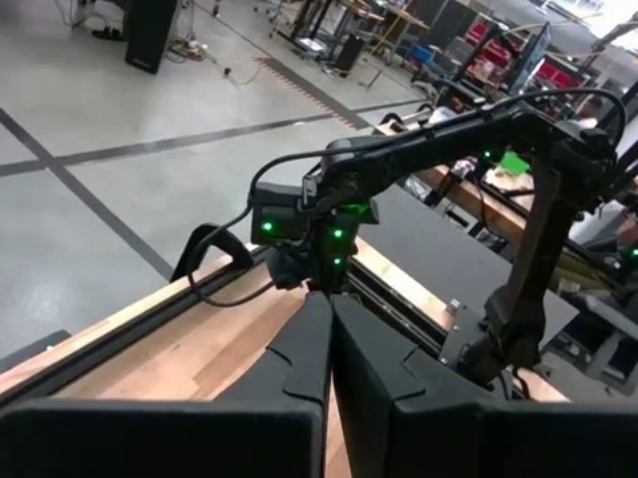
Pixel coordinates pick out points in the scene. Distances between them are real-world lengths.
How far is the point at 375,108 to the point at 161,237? It's about 393.4 centimeters.
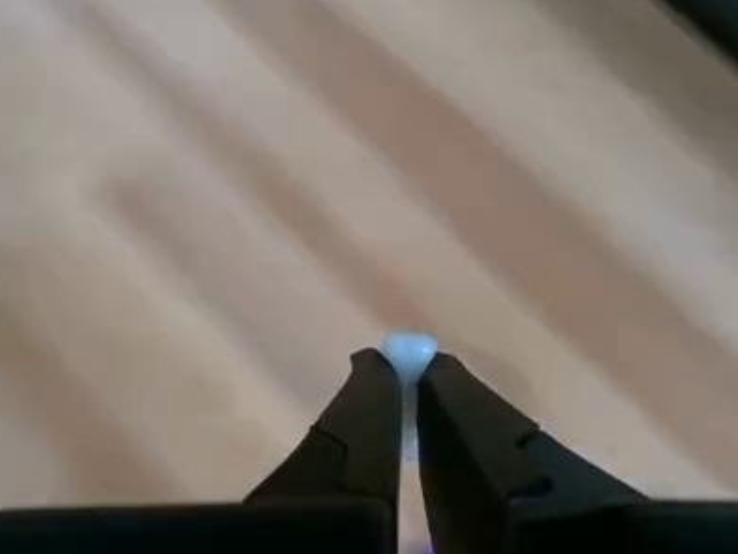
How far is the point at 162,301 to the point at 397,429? It's about 18.1 centimeters.
